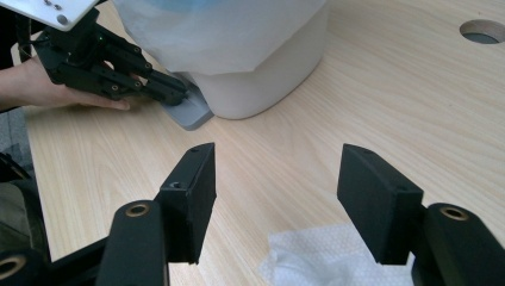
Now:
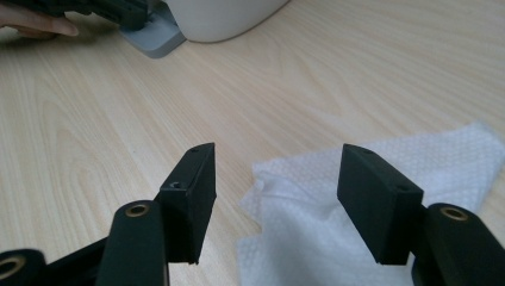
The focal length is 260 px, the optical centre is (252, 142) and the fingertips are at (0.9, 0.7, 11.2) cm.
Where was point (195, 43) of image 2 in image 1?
[222, 119]
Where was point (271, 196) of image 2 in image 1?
[282, 266]
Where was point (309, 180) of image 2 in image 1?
[312, 252]
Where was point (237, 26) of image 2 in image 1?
[257, 105]
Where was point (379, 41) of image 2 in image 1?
[373, 127]
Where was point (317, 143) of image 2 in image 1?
[320, 219]
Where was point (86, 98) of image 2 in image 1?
[133, 163]
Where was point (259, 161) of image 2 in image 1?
[273, 232]
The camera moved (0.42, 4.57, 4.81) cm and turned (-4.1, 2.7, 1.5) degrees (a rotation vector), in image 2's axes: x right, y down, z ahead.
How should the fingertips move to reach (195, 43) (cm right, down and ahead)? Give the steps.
In image 1: (222, 119)
Lens distortion: small
Without the rotation = (222, 119) rotated by (4.1, -2.7, -1.5) degrees = (208, 101)
Parallax in y = 101 - 43 = 58 px
Pixels from centre = 101 - 142 = -41 px
Depth = (focal length * move down - pixels from centre * move ahead) / parallax = (260 * 4.57 - (-41) * 4.81) / 58 = (1188.2 - (-197.21)) / 58 = 1385.41 / 58 = 23.9 cm
Right of the camera = (x - centre x) * depth / focal length = (195 - 252) * 23.9 / 260 = -5.2 cm
Down from the camera = (y - centre y) * depth / focal length = (43 - 142) * 23.9 / 260 = -9.1 cm
From the fingertips = (right, down, depth) - fingertips = (-5.2, -9.1, 23.9) - (0.9, 0.7, 11.2) = (-6.1, -9.8, 12.7) cm
Between the fingers? no
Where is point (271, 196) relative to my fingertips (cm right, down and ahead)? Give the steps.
In image 1: (282, 266)
Lens distortion: small
Without the rotation = (282, 266) rotated by (4.1, -2.7, -1.5) degrees = (272, 243)
Parallax in y = 243 - 196 = 47 px
Pixels from centre = 243 - 142 = 101 px
Depth = (focal length * move down - pixels from centre * move ahead) / parallax = (260 * 4.57 - 101 * 4.81) / 47 = (1188.2 - 485.81) / 47 = 702.39 / 47 = 14.9 cm
Right of the camera = (x - centre x) * depth / focal length = (271 - 252) * 14.9 / 260 = 1.1 cm
Down from the camera = (y - centre y) * depth / focal length = (196 - 142) * 14.9 / 260 = 3.1 cm
From the fingertips = (right, down, depth) - fingertips = (1.1, 3.1, 14.9) - (0.9, 0.7, 11.2) = (0.2, 2.4, 3.7) cm
Between the fingers? no
